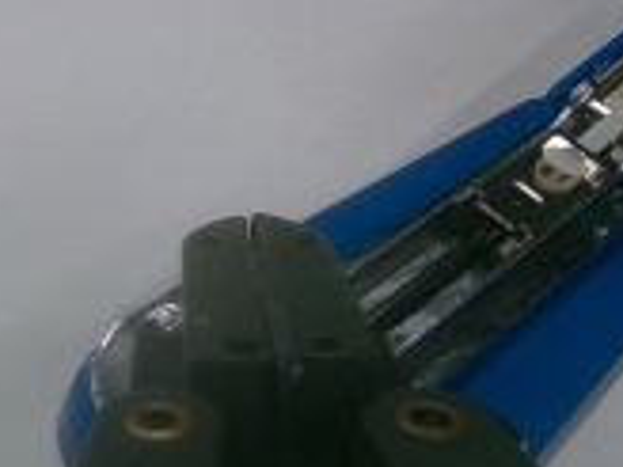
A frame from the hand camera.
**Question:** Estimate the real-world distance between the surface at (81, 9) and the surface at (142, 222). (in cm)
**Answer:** 7

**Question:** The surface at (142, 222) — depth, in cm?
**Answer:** 16

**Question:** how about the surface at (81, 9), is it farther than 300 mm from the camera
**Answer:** No

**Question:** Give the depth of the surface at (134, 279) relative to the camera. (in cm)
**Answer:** 15

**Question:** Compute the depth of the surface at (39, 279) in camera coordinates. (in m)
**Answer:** 0.14

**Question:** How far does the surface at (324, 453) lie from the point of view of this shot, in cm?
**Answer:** 8

